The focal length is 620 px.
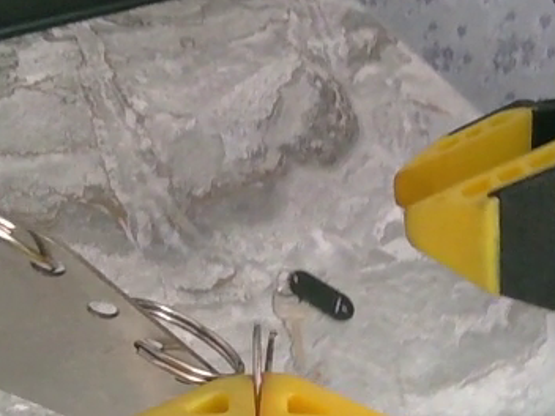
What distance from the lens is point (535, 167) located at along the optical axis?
0.671 ft

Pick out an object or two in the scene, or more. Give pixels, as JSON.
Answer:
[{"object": "ring", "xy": [191, 347]}]

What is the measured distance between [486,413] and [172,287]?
22.6 cm

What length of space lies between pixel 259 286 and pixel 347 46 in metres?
0.29

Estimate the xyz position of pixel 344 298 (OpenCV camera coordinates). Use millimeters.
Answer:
(44, 60, 417)

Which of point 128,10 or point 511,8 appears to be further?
point 511,8

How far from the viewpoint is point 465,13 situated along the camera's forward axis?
676mm

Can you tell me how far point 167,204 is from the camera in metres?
0.40

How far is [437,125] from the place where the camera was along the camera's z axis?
23.03 inches

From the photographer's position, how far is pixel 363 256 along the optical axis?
45.2 centimetres

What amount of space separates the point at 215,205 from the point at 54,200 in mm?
105

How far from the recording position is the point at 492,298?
1.601ft

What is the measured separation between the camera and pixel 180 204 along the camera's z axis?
405 millimetres

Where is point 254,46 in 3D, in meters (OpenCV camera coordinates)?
(-0.020, -0.140, 0.531)

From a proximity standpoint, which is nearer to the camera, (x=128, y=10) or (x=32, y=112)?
(x=32, y=112)

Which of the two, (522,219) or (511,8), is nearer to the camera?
(522,219)

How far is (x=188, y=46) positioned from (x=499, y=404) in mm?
351

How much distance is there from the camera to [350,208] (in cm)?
47.3
